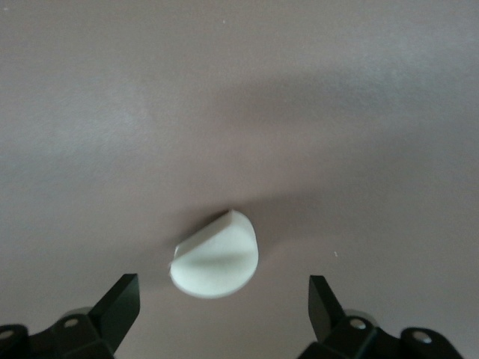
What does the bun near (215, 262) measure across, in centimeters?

roughly 6.6 cm

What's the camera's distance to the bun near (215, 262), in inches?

It's about 8.0 in away.

